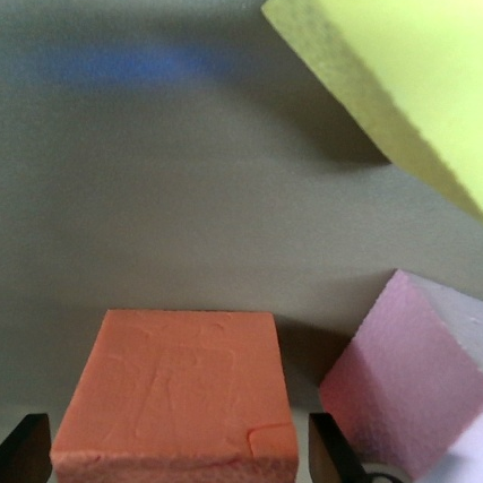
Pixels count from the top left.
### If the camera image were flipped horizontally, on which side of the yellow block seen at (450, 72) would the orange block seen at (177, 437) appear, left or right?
right

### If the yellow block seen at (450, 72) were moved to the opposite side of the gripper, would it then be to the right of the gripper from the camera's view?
no

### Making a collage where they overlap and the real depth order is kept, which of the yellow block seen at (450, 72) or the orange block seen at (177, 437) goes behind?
the orange block

